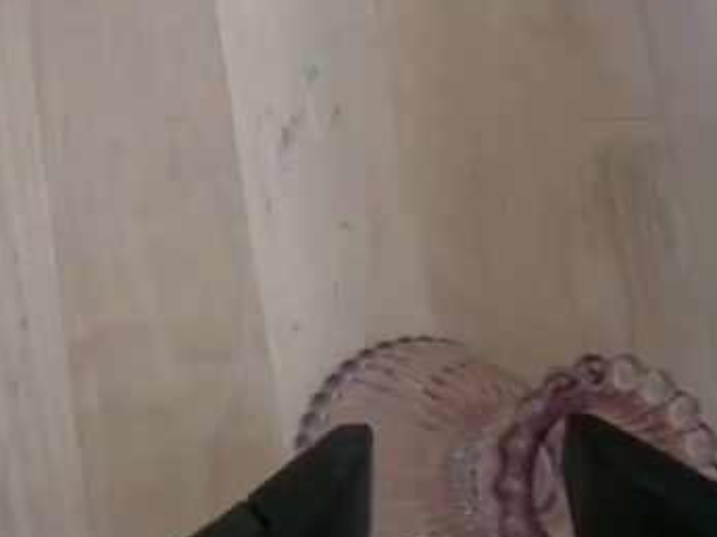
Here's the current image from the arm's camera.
jaw tips to the pink holder at pixel x=459, y=458 forward along the tool axis ... 4.6cm.
